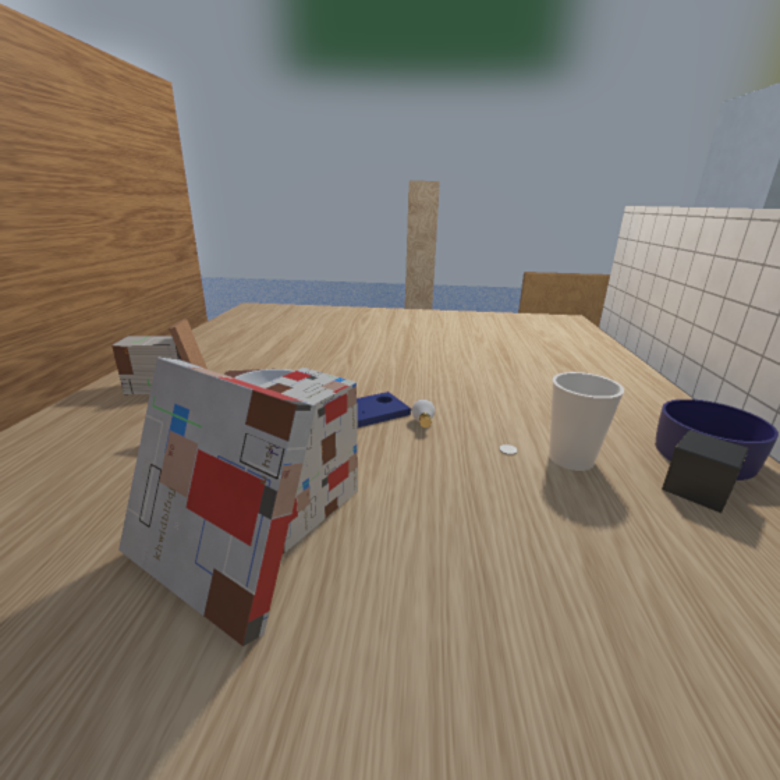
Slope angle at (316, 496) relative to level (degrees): 90 deg
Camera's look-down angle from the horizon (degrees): 24 deg
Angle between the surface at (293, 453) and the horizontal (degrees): 89 deg
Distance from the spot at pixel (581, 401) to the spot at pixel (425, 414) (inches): 6.8 inches
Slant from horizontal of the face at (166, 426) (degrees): 67 deg
